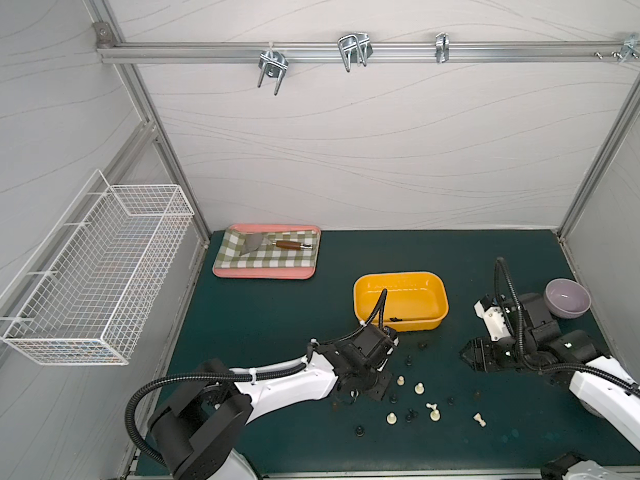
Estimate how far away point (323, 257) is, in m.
1.171
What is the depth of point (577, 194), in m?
1.157
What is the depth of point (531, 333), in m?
0.611
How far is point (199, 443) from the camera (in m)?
0.440
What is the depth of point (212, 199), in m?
1.152
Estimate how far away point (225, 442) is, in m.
0.437
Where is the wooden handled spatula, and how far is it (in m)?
(252, 241), 1.207 m
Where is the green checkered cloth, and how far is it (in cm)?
(267, 254), 117.3 cm
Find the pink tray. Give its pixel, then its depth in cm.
(246, 273), 112.9 cm
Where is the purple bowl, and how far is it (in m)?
(564, 298), 1.049 m
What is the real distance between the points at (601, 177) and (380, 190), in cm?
63.4
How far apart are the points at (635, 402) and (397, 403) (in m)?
0.510
